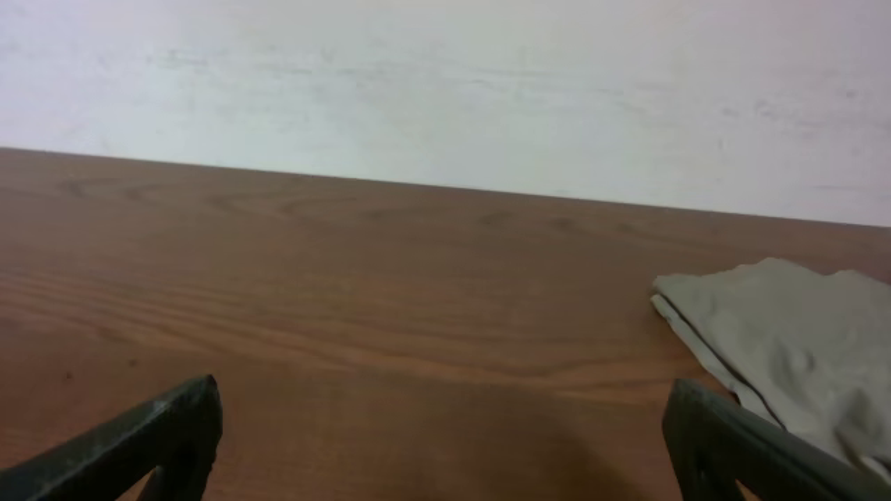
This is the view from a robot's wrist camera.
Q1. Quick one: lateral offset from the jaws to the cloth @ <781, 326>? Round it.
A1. It's 29 centimetres to the right.

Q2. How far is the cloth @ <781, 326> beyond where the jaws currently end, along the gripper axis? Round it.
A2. 25 centimetres in the pointing direction.

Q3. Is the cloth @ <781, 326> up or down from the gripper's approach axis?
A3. Move down.

